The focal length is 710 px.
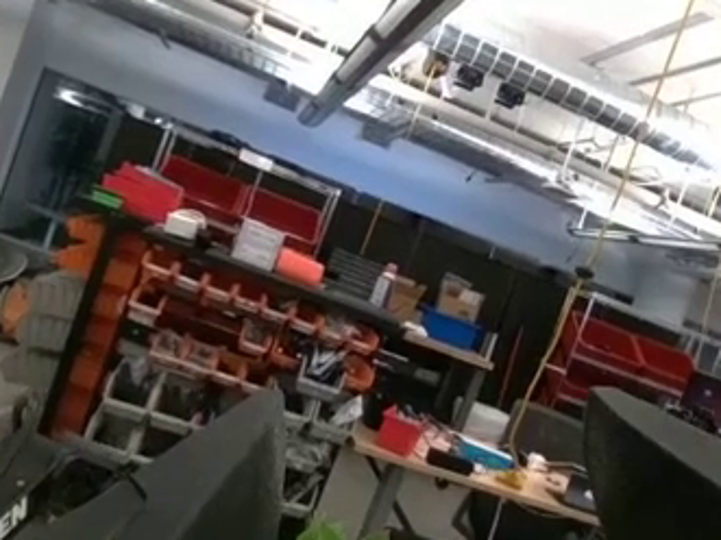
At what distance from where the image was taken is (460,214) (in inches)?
207.82

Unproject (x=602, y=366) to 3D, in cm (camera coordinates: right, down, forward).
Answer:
(174.1, 70.2, 504.6)

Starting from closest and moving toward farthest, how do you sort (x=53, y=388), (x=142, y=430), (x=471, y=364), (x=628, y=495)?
1. (x=628, y=495)
2. (x=142, y=430)
3. (x=53, y=388)
4. (x=471, y=364)

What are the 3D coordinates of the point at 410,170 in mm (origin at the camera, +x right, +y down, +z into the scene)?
(369, -726, 5250)

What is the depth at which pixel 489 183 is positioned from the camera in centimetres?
531.4

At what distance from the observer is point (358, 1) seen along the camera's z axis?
12.765ft

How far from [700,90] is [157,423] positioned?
139.30 inches

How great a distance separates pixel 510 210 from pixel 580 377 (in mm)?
1334

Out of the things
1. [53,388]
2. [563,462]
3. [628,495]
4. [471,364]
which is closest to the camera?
[628,495]

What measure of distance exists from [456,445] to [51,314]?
1599mm

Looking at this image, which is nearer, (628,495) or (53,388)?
(628,495)

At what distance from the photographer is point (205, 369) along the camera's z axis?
92.25 inches

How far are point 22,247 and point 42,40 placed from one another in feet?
5.039

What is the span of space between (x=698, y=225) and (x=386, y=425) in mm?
3568

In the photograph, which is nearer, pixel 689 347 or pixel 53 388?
pixel 53 388

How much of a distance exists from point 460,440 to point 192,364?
1055mm

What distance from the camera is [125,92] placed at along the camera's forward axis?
5260mm

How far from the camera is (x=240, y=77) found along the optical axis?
530.2cm

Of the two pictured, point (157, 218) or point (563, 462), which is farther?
point (563, 462)

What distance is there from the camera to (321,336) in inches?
93.07

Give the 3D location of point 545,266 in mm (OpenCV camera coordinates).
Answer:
(1379, -19, 5264)

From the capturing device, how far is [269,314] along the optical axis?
2341mm

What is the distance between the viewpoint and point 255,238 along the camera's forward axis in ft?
7.650
